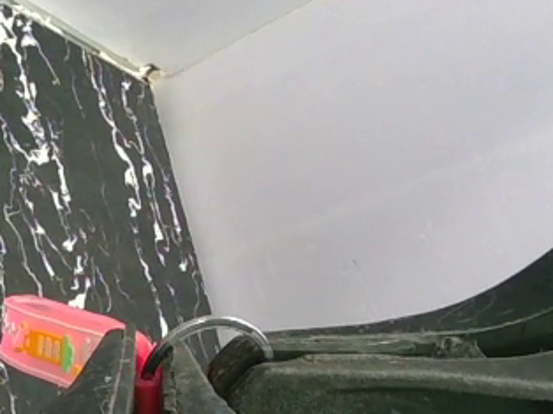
How far away does the point at 432,224 sit from the point where this was shot? Roughly is fine. Say it as you would aloud.
Answer: seventy-four centimetres
How far away does the point at 168,242 sit from the point where this was shot? Roughly is fine. Say it as you would aloud.
Answer: seventy-one centimetres
How far away does the point at 518,150 sit from the point where this was shot? Roughly is fine. Say it as you would aloud.
Answer: seventy-two centimetres
